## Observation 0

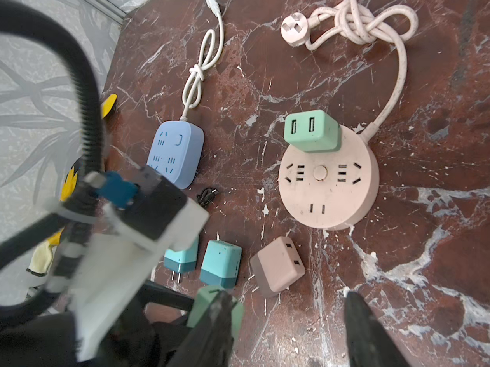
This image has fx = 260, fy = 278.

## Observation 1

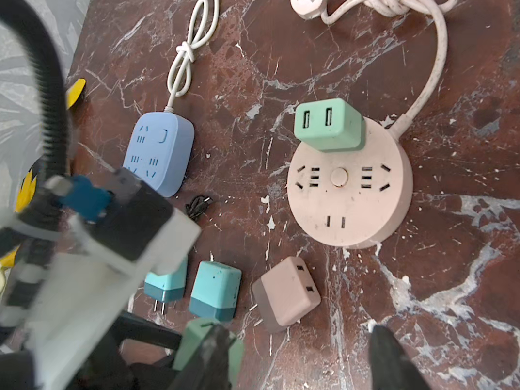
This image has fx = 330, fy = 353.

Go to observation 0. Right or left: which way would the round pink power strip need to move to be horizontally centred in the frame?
left

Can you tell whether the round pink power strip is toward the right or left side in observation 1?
right

